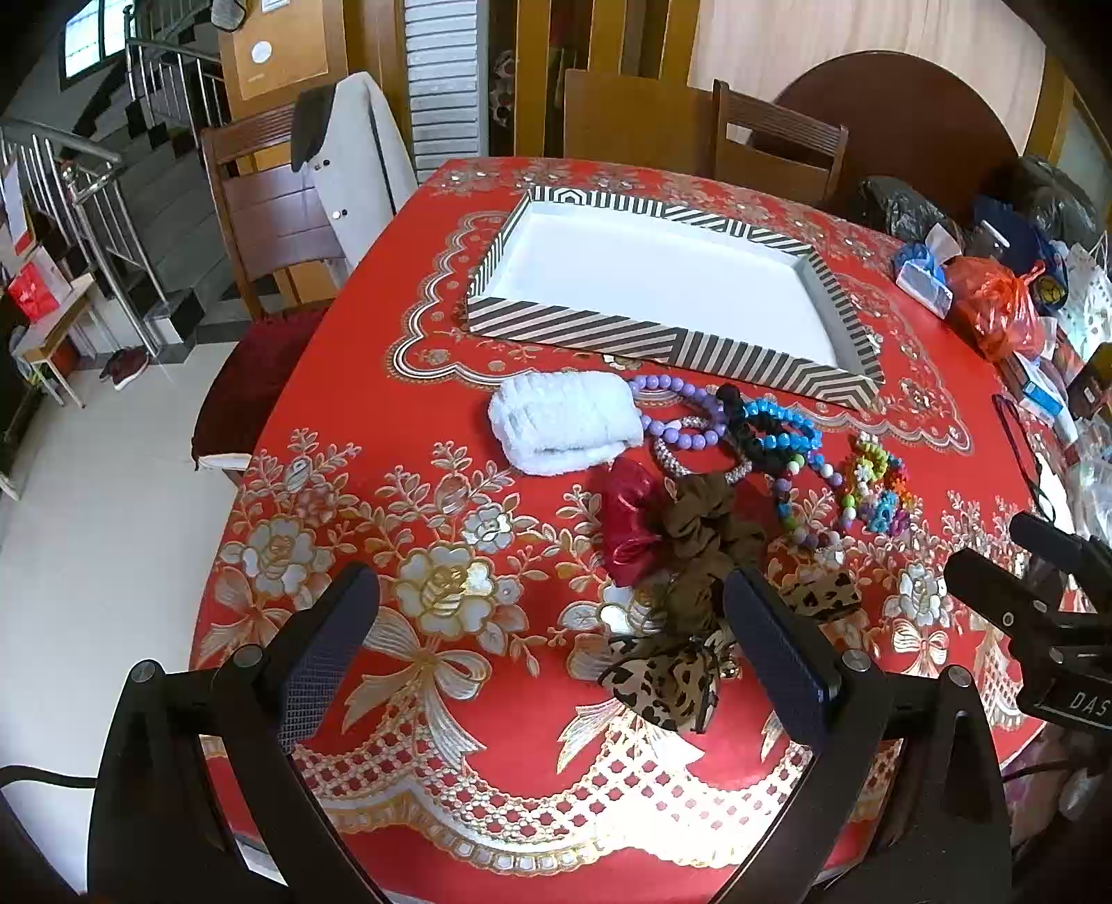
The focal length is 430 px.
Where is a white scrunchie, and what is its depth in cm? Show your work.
Pixel: (563, 421)
Opposite edges: (557, 372), (574, 471)
Size in pixels = √((574 - 557)² + (471 - 372)²) = 100 px
Physical size ≈ 5.5 cm
Depth = focal length × physical size / size in pixels = 430 × 5.5 / 100 = 23.6 cm
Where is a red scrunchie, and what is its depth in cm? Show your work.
Pixel: (630, 522)
Opposite edges: (630, 586), (636, 462)
Size in pixels = √((636 - 630)² + (586 - 462)²) = 124 px
Physical size ≈ 6.4 cm
Depth = focal length × physical size / size in pixels = 430 × 6.4 / 124 = 22.2 cm
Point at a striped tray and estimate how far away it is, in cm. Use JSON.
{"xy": [598, 334], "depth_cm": 28.2}
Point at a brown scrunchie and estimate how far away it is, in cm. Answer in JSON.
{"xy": [702, 529], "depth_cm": 18.6}
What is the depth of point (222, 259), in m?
1.530
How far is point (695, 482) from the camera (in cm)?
19.3
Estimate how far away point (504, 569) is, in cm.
21.0
